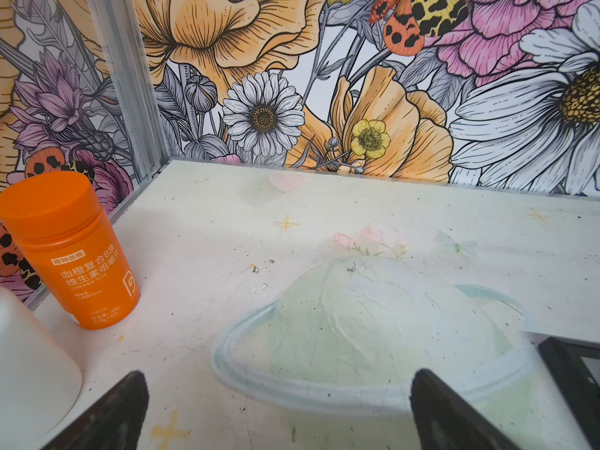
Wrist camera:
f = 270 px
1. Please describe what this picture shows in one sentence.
The picture shows a pale, marked work surface with an orange bottle and a white object at the left, a dark object at the right edge, two dark gripper fingers at the bottom, and a colourful floral backdrop behind.
2. What is the Euclidean distance from the gripper fingertips to the spot near 574,389 (centimetres)? Tell me briefly.
Around 22.7 cm, I'd say.
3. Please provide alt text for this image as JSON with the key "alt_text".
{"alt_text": "A pale, worn tabletop with an orange bottle and part of a white container on the left, in front of a wall covered in a bold floral pattern."}
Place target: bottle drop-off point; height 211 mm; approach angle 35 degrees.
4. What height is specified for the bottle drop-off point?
211 mm
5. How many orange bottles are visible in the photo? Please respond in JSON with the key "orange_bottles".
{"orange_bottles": 1}
